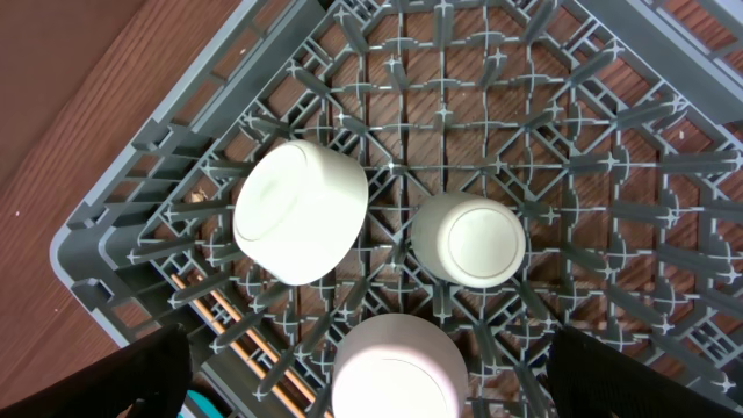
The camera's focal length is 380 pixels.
Q1. To push the grey dish rack near (x=148, y=259) out of the shot without it ever being centred, should the camera turn right or left?
A1. right

Q2. As the camera sees it, are both 'the gripper isn't right of the white cup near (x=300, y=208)' and 'the white cup isn't left of the gripper' true?
A2. no

Q3. If the grey dish rack near (x=148, y=259) were shoved to the right across the picture, would it head toward the edge or the middle?
A3. the middle

